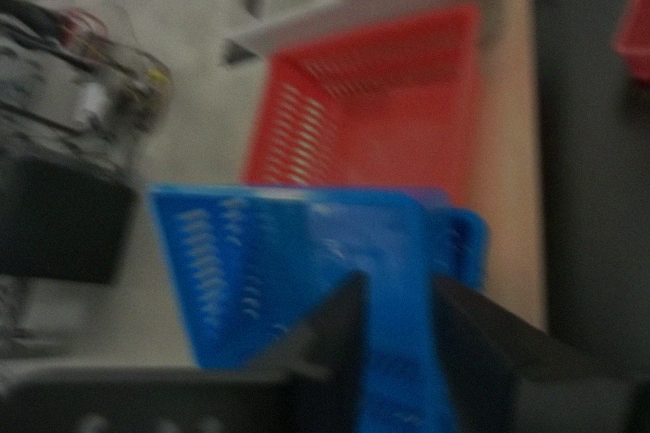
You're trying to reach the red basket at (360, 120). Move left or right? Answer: left
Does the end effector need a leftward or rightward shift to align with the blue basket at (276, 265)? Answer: left
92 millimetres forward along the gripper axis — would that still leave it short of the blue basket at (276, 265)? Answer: yep
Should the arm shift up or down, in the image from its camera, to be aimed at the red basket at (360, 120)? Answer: up
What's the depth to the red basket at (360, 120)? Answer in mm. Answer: roughly 308 millimetres
